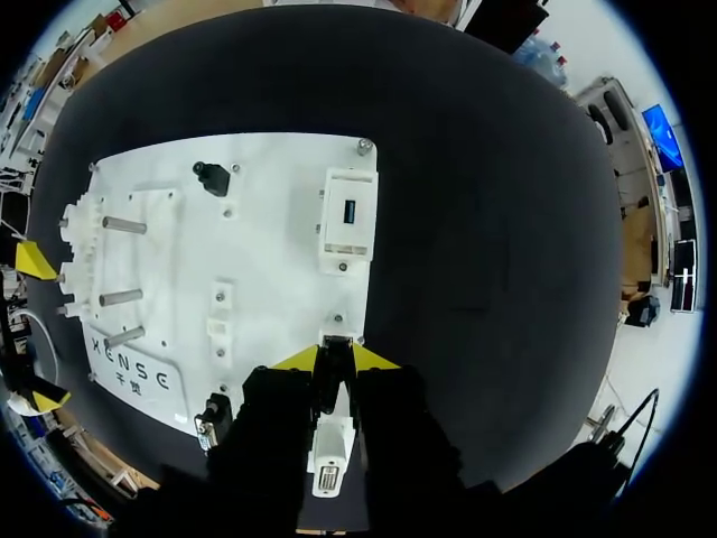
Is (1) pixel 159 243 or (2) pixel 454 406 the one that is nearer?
(1) pixel 159 243

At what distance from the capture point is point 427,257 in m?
0.15

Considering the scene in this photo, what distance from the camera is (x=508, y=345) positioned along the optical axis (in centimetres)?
15.9

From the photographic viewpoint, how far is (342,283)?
144 mm

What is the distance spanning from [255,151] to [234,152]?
1.6 centimetres

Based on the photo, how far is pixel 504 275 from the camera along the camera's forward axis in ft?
0.52

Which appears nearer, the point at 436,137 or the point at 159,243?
the point at 159,243

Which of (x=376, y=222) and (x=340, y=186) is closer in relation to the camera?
(x=340, y=186)

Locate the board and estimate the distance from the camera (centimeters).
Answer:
[269, 280], 14.2 centimeters

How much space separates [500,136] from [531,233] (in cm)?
9.2

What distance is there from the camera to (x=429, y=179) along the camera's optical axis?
0.505 feet

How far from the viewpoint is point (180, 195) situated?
0.452ft

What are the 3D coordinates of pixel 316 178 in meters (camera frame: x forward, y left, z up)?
(0.144, 0.019, 0.053)

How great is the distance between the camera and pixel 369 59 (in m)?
0.15

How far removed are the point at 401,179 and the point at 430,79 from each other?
0.373 ft

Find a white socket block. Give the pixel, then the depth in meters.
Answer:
[332,453], 0.091 meters

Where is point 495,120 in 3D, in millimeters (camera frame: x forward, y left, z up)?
(157, -139, 132)

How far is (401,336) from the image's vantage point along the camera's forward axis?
15.3 centimetres

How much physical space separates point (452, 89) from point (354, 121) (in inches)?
4.11

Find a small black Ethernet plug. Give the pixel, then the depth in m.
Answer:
(329, 377), 0.100 m

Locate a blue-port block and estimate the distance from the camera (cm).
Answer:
(348, 216), 12.4 cm
